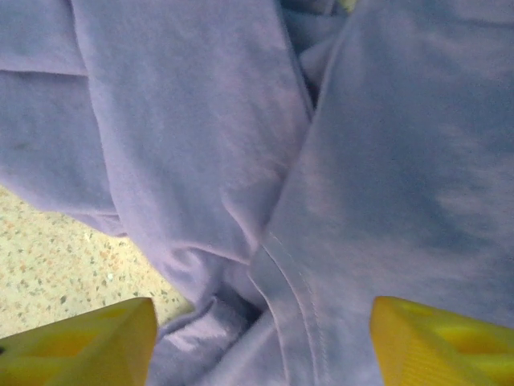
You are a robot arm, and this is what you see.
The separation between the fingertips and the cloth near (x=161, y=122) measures 3.7 in.
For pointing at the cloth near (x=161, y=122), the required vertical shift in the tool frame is up.
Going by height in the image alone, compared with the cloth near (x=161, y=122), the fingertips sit lower.
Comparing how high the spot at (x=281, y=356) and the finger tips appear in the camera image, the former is lower.
